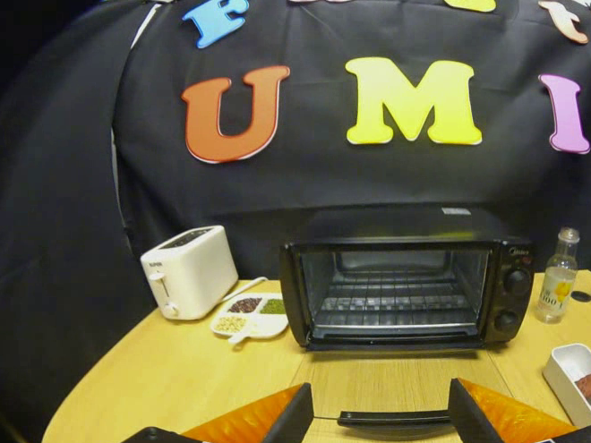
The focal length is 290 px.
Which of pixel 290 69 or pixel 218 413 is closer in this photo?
pixel 218 413

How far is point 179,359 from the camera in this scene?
16.08 inches

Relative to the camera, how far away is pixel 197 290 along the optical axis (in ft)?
1.742

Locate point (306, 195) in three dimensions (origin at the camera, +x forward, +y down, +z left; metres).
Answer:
(0.691, -0.071, -0.025)

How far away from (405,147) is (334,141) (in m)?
0.167

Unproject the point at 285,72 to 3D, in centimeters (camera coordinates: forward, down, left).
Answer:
(66.3, -44.5, 6.1)

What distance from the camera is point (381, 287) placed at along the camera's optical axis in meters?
0.466

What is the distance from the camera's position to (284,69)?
66.2 centimetres

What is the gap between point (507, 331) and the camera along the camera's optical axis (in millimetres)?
268

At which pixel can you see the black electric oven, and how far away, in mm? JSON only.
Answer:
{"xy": [404, 279], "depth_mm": 477}

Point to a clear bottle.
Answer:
(558, 277)

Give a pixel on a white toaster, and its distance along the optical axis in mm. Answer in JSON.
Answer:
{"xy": [189, 270], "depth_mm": 519}

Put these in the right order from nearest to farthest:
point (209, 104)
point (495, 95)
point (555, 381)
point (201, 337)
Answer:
point (555, 381) → point (201, 337) → point (495, 95) → point (209, 104)

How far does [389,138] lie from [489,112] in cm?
27.4

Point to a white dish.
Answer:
(565, 369)

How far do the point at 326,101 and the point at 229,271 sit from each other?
0.513m

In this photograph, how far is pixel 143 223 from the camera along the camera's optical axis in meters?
0.807

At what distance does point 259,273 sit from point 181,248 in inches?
11.21

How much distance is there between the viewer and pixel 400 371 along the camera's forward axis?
0.302 meters

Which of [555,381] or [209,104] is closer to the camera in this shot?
[555,381]

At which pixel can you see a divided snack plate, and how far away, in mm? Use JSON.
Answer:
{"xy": [252, 315], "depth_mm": 500}

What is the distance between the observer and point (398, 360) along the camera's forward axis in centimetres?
32.6
